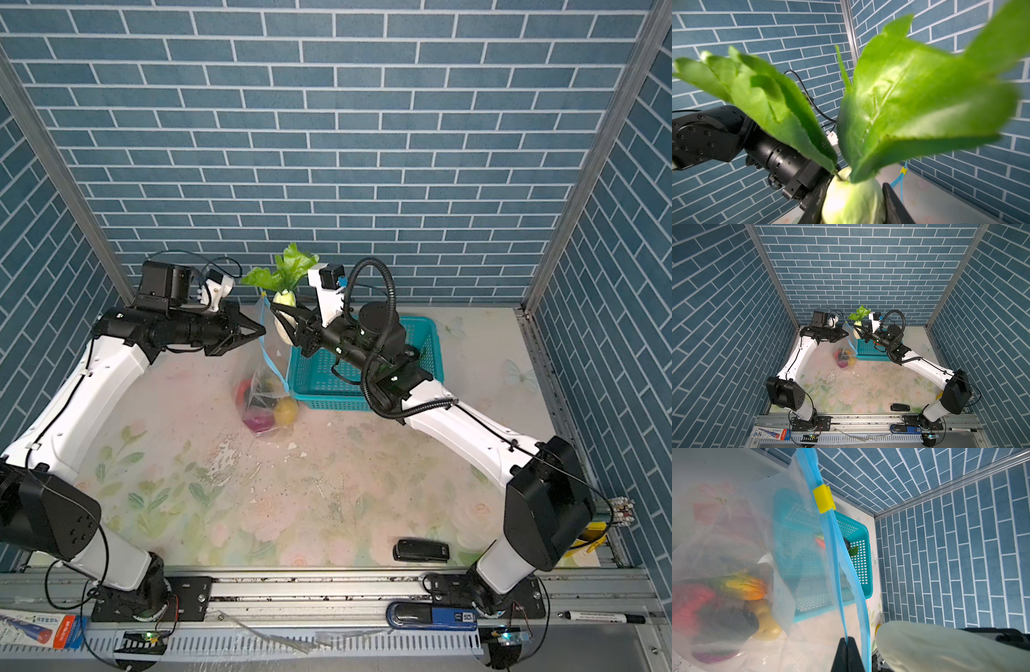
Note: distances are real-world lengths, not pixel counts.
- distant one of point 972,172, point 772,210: Point 772,210
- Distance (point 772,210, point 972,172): 32.3 inches
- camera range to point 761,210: 21.8 inches
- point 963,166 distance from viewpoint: 16.4 inches
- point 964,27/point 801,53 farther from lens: Point 801,53
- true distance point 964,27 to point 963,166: 15.7 inches
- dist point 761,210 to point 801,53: 26.5 inches
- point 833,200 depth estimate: 2.5 inches
